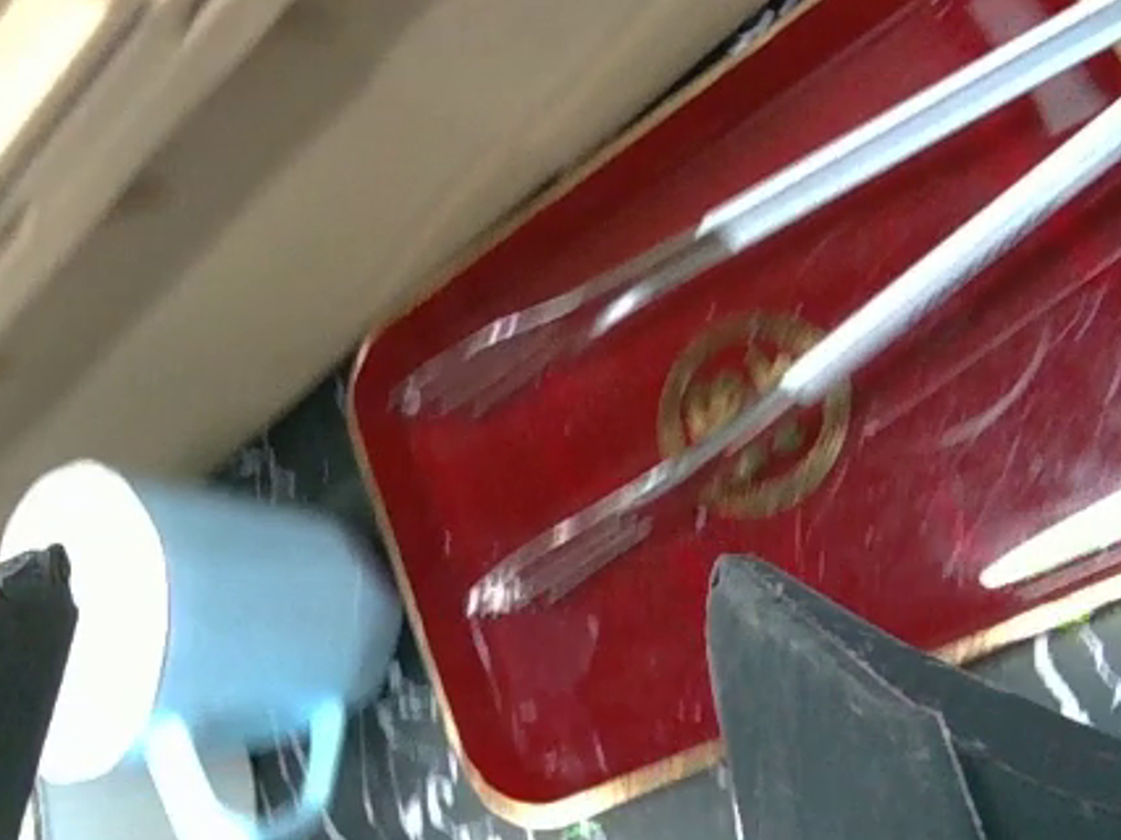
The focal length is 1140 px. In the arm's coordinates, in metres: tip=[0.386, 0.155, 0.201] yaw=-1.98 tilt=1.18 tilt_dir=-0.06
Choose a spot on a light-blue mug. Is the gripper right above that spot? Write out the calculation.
Light-blue mug: at (232, 591)
Going straight down, the gripper lands at: (873, 611)
Offset right in the picture: about -0.142 m
Offset up in the picture: about 0.007 m
Picture right, in the arm's axes = (cos(yaw), sin(yaw)) = (cos(-1.98), sin(-1.98)) = (-0.398, -0.917)
Picture up, in the arm's axes = (-sin(yaw), cos(yaw)) = (0.917, -0.398)
Move = offset right * picture right + offset up * picture up = -0.142 * (-0.398, -0.917) + 0.007 * (0.917, -0.398) = (0.063, 0.127) m
Goal = tip + move = (0.386, 0.155) + (0.063, 0.127) = (0.449, 0.282) m
Distance to move = sqrt(0.063^2 + 0.127^2) = 0.142 m
Lined up (within 0.02 m)? 0.142 >= 0.02, so no
